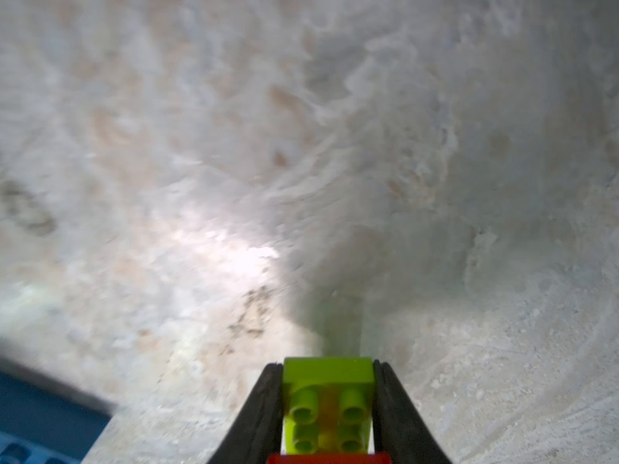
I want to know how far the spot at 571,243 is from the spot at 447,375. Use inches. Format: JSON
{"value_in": 2.9}
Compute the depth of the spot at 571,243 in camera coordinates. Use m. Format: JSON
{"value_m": 0.093}
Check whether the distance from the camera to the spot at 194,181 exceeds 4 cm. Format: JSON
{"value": true}
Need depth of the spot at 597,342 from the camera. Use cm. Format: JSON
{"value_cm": 11.0}
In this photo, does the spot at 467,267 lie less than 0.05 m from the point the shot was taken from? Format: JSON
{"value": false}
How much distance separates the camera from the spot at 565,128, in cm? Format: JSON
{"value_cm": 7.9}
